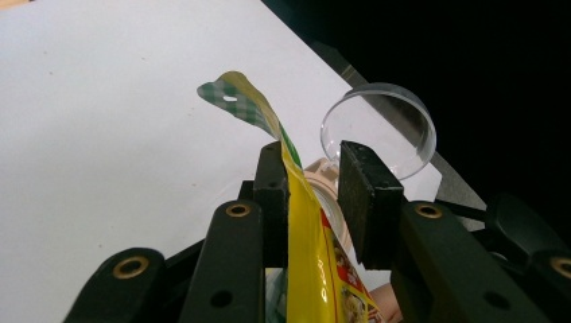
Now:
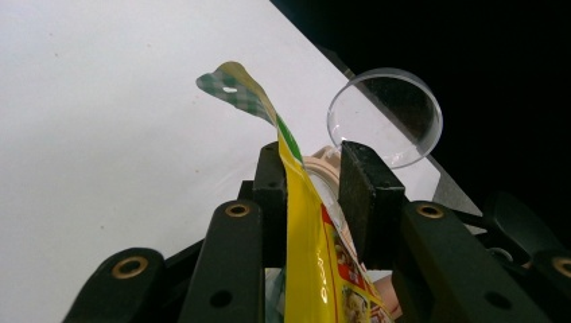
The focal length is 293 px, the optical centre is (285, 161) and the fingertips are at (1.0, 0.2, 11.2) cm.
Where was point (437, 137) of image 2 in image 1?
[432, 150]
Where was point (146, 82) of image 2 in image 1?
[143, 92]
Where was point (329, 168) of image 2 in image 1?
[324, 182]
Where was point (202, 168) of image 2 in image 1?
[199, 182]
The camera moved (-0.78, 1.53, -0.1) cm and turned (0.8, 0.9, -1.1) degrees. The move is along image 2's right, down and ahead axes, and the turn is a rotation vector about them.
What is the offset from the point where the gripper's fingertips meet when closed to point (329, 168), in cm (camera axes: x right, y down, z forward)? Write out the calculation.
In image 1: (324, 182)
Lens distortion: small
Corrected for the turn = (324, 182) rotated by (-0.8, -0.9, 1.1) degrees = (319, 187)
Parallax in y = 187 - 168 = 19 px
Pixels from centre = 187 - 161 = 26 px
Depth = (focal length * move down - pixels from centre * move ahead) / parallax = (293 * 1.53 - 26 * (-0.1)) / 19 = (448.29 - (-2.6)) / 19 = 450.89 / 19 = 23.7 cm
Right of the camera = (x - centre x) * depth / focal length = (329 - 285) * 23.7 / 293 = 3.6 cm
Down from the camera = (y - centre y) * depth / focal length = (168 - 161) * 23.7 / 293 = 0.6 cm
From the fingertips = (right, down, depth) - fingertips = (3.6, 0.6, 23.7) - (1.0, 0.2, 11.2) = (2.6, 0.4, 12.5) cm
If I closed now, would that point be between the fingertips? no
